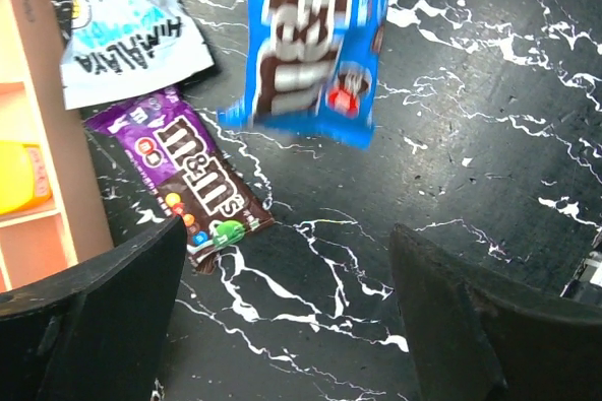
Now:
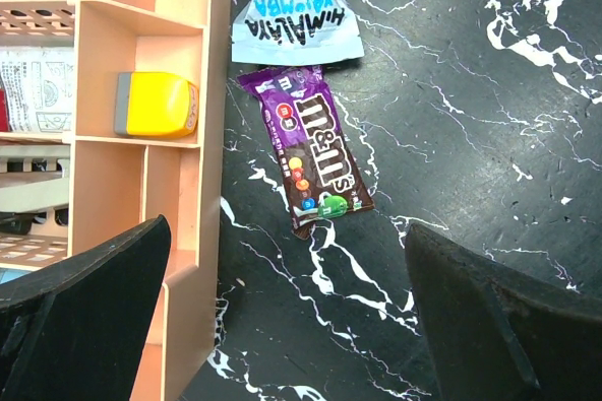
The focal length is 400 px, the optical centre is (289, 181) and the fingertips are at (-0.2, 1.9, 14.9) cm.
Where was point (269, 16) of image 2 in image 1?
[99, 47]
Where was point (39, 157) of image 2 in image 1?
out of view
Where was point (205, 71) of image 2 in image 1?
[41, 127]
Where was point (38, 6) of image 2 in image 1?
out of view
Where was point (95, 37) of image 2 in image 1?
out of view
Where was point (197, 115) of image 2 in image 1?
[47, 177]
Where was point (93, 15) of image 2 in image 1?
out of view
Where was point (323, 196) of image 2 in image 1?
[214, 225]
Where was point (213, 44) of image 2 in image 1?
[42, 94]
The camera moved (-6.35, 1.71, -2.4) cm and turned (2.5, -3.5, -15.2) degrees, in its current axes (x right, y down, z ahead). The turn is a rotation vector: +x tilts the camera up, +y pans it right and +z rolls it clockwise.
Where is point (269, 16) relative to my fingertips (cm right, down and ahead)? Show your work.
In image 1: (99, 47)
Lens distortion: small
With the camera's turn undone = (99, 47) rotated by (-2.5, 3.5, 15.2) degrees = (168, 29)
Shift in x = 168 - 269 = -101 px
Pixels from centre = 168 - 289 = -121 px
Depth = (focal length × move right - pixels from centre × move ahead) / shift = (400 × (-6.35) - (-121) × (-2.4)) / (-101) = (-2540 - 290.4) / (-101) = -2830.4 / (-101) = 28.0 cm
Right of the camera = (x - centre x) × depth / focal length = (269 - 289) × 28.0 / 400 = -1.4 cm
Down from the camera = (y - centre y) × depth / focal length = (16 - 181) × 28.0 / 400 = -11.6 cm
From the fingertips = (right, down, depth) - fingertips = (-1.4, -11.6, 28.0) - (-0.2, 1.9, 14.9) = (-1.2, -13.5, 13.1) cm
Would the fingertips close on that exact spot? no
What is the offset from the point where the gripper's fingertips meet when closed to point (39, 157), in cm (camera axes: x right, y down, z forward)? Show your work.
In image 1: out of view, so can't triangulate
Depth by eye ≈ 30.5 cm
Right of the camera ≈ -19.3 cm
Down from the camera ≈ -1.8 cm
From the fingertips = (right, down, depth) - fingertips = (-19.3, -1.8, 30.5) - (-0.2, 1.9, 14.9) = (-19.1, -3.7, 15.6) cm
Would the fingertips close on that exact spot? no
